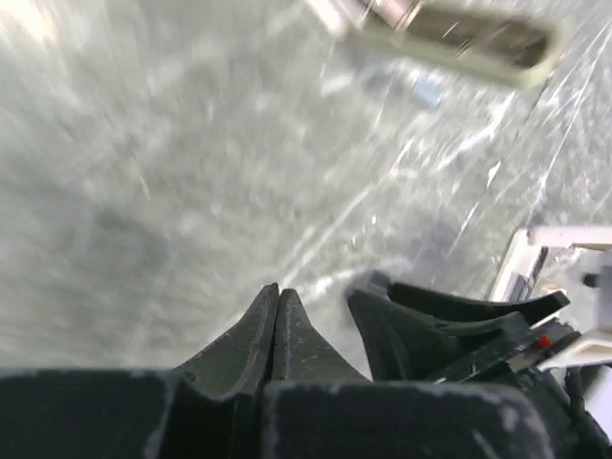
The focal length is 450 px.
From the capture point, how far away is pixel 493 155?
37.8 centimetres

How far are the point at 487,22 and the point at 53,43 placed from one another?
0.188 meters

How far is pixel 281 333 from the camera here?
10.1 cm

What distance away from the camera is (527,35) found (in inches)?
7.55

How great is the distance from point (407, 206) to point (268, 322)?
0.248 meters

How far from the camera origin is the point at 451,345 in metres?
0.253

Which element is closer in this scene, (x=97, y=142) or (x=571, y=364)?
(x=97, y=142)

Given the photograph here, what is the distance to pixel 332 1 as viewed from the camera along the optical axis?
0.823ft

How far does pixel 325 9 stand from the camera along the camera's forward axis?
0.819 feet

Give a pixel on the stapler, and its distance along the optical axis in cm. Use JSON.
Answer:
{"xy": [449, 34], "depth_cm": 21.0}

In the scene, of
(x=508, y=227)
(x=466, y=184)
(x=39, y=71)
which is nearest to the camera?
(x=39, y=71)

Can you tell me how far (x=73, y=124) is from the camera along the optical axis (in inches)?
7.76

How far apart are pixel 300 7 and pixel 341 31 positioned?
0.098ft

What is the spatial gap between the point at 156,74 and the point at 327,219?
0.139m

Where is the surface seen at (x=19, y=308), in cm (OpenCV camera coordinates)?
(-13.6, 3.8, 20.6)

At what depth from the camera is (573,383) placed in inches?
9.77

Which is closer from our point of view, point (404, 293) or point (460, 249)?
point (404, 293)

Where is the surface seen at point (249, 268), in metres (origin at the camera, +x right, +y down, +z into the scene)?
(-0.035, 0.024, 0.274)
